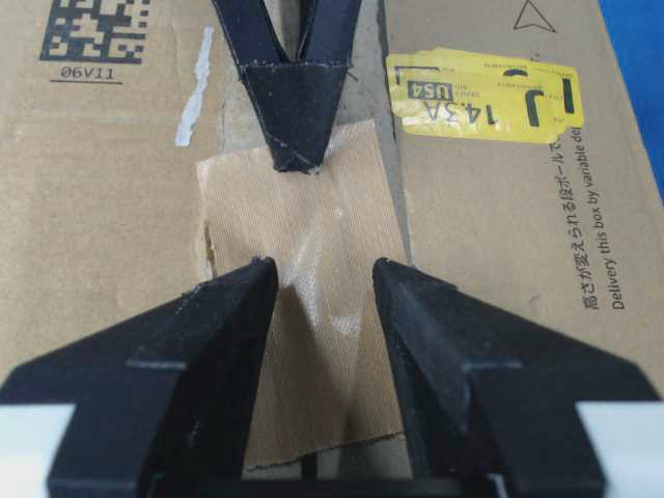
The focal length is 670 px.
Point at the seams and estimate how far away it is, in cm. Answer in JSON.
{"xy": [306, 467], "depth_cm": 15.8}
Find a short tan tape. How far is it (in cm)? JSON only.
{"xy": [302, 279], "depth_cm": 17.2}
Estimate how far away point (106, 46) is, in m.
0.201
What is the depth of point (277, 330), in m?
0.167
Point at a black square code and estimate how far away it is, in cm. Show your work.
Location: (91, 26)
Endpoints: (46, 28), (147, 33)
Size in the image = sqrt((147 - 46)^2 + (33 - 28)^2) = 101 px
True size ≈ 3.2 cm
Distance from the camera = focal length * true size / size in the image = 670 * 3.2 / 101 = 21.2 cm
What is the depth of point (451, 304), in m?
0.124
